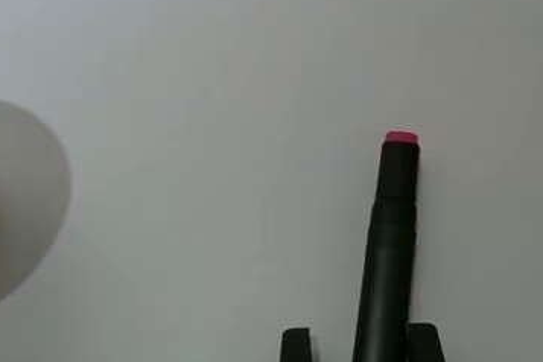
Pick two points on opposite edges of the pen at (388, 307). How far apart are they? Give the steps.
Real span ≈ 1.6 cm
Edges: (359, 304), (408, 310)
Span in pixels = √((408 − 359)² + (310 − 304)²) = 49 px
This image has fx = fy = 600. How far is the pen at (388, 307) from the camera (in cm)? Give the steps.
Distance from the camera = focal length × real span ÷ span in pixels = 600 × 1.6 ÷ 49 = 19.6 cm
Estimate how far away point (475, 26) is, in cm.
27.2
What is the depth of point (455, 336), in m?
0.208
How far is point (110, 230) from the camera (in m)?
0.218
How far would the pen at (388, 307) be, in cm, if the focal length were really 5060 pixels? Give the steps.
Distance from the camera = focal length × real span ÷ span in pixels = 5060 × 1.6 ÷ 49 = 165.2 cm
